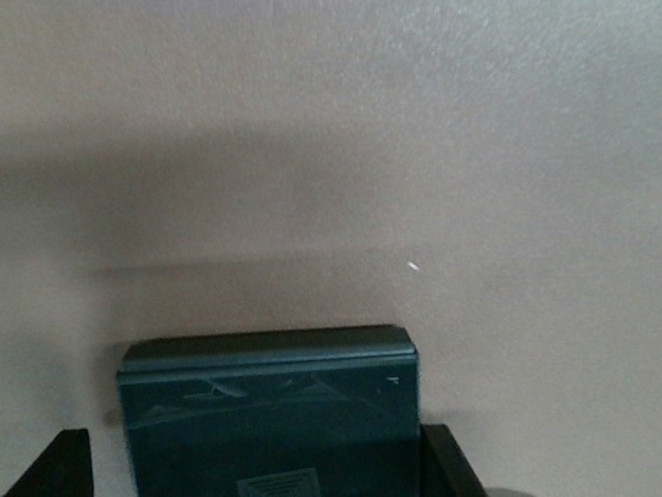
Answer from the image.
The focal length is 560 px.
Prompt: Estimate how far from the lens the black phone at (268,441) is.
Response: It's about 13 cm away.

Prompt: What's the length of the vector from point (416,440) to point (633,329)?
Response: It comes to 7 cm.

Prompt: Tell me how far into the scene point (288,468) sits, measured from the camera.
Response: Around 14 cm.

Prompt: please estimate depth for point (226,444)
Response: Roughly 13 cm.

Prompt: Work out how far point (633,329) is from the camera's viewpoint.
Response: The depth is 15 cm.

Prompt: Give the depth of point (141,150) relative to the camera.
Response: Maybe 13 cm.

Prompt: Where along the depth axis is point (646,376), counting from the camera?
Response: It's about 16 cm away.

